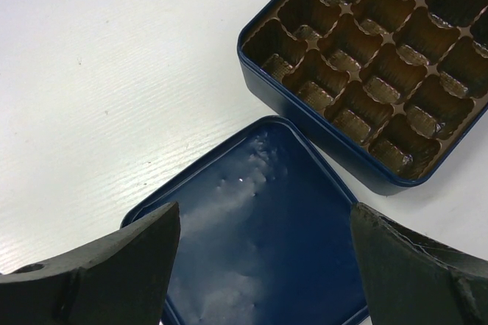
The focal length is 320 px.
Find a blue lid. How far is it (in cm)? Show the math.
Location: (265, 293)
Edge pixels: (163, 322), (350, 192)
Apparent size = sqrt((350 - 163)**2 + (322 - 192)**2) = 228 px
Actual size ~ 19.2 cm
Distance from the camera = focal length * actual size / apparent size = 320 * 19.2 / 228 = 26.9 cm
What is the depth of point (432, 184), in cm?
27.7
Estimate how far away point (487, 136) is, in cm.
28.2
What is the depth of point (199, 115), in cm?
30.4
